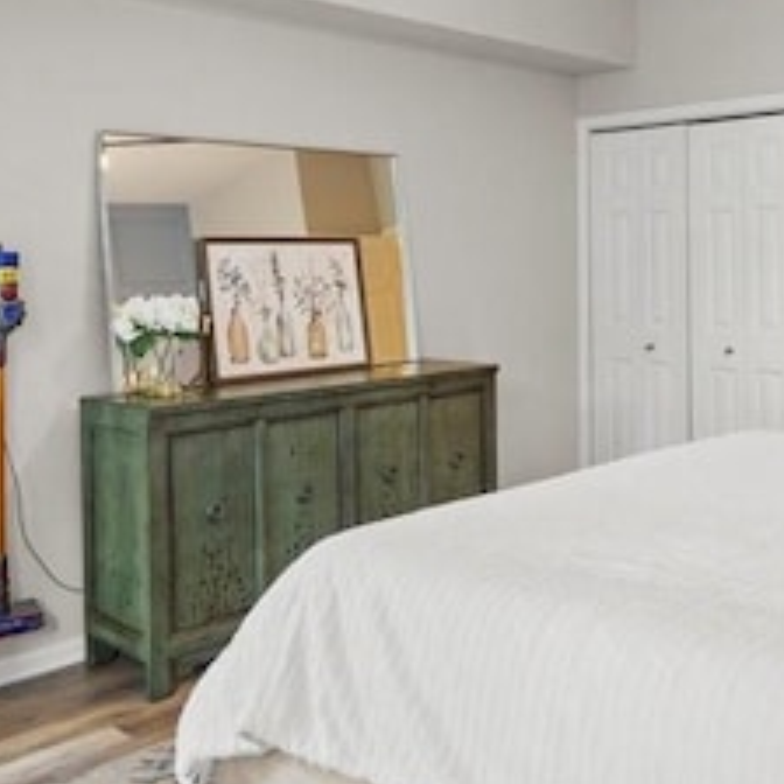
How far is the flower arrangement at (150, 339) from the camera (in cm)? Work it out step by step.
Opposite edges: (157, 293), (157, 397)
True size ≈ 33.9 cm
Apparent size = 397 - 293 = 104 px
Focal length ≈ 1080 px
Distance from the camera = focal length · true size / apparent size = 1080 · 33.9 / 104 = 352.0 cm
